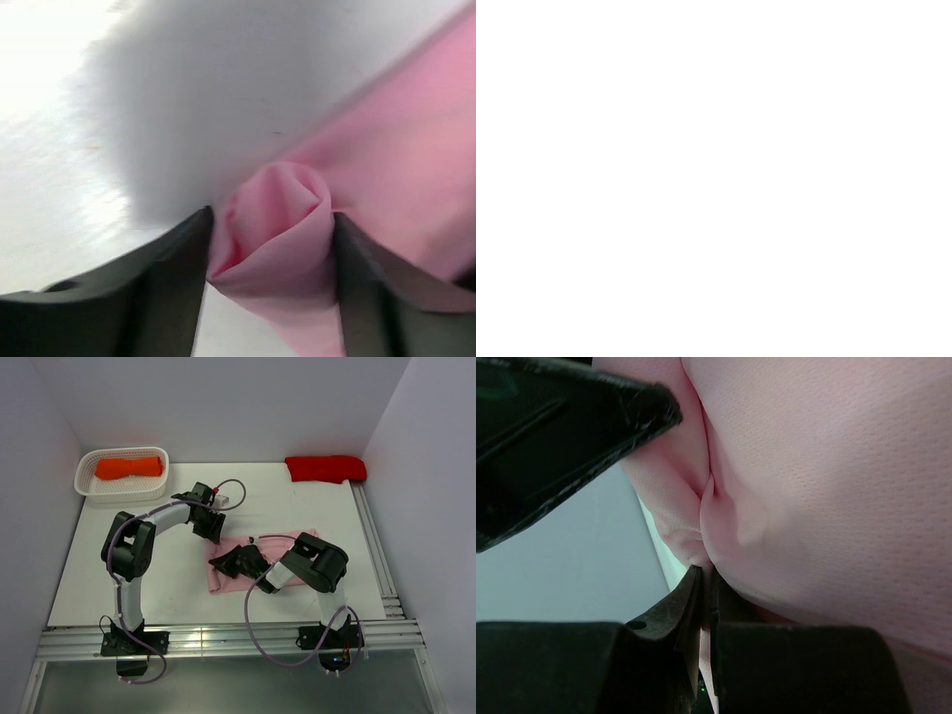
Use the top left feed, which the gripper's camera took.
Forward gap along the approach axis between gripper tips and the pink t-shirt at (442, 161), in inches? I'd say 1.2 in.
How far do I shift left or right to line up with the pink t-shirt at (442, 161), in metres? Looks like 0.075 m right.
